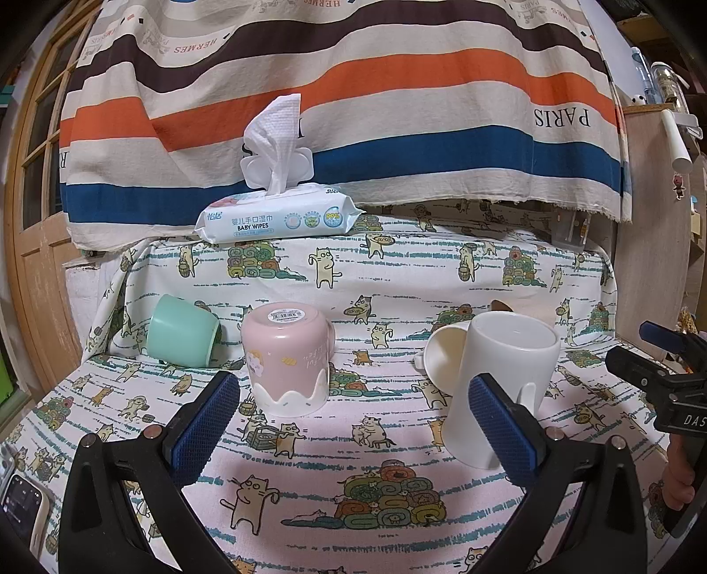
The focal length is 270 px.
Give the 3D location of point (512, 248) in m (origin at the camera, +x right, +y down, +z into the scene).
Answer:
(0.246, -0.072, 0.361)

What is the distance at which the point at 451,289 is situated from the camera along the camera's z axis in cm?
36.0

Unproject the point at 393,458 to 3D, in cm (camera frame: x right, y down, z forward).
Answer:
(3.4, 13.3, 19.0)

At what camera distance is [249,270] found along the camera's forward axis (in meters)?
0.34

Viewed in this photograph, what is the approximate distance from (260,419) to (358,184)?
1.160 ft

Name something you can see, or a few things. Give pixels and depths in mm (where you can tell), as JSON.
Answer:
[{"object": "phone", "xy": [17, 508]}, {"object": "pink cup", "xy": [286, 357], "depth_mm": 218}, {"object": "mint cup", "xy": [183, 330], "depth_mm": 293}, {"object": "striped hanging cloth", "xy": [353, 111], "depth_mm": 338}, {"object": "white cup", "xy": [508, 362], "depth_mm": 148}]

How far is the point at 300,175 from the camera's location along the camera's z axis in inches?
14.59

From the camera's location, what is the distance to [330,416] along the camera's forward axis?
0.24m

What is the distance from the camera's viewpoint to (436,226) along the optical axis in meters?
0.44

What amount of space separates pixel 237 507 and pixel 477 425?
0.18m

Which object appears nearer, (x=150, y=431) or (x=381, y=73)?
(x=150, y=431)

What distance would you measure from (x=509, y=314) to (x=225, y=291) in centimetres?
34.4

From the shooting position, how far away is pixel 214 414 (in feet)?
0.27

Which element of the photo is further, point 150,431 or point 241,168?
point 241,168

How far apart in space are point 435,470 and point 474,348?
10.3cm

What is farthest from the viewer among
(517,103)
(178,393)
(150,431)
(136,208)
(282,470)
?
(136,208)

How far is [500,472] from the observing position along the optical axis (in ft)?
0.52

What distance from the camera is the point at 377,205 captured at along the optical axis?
42.1 cm
